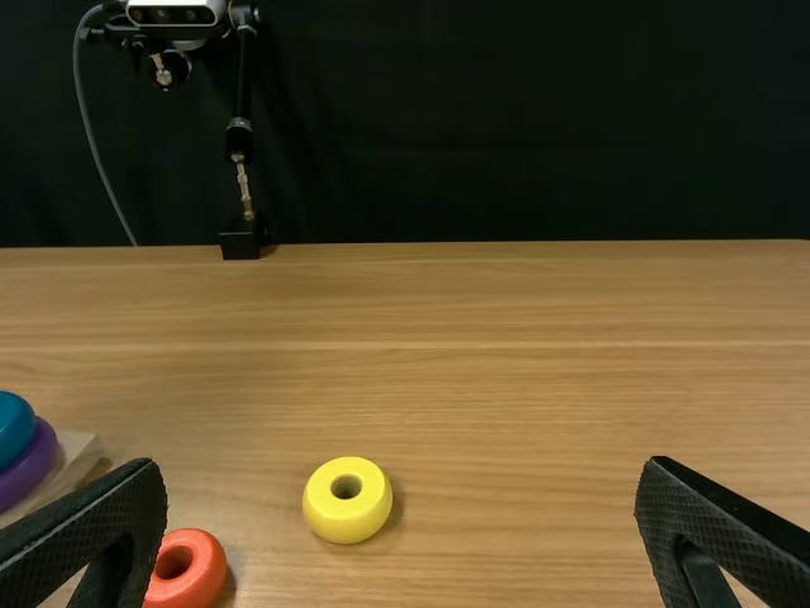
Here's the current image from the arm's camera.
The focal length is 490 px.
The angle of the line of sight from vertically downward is 61 degrees.
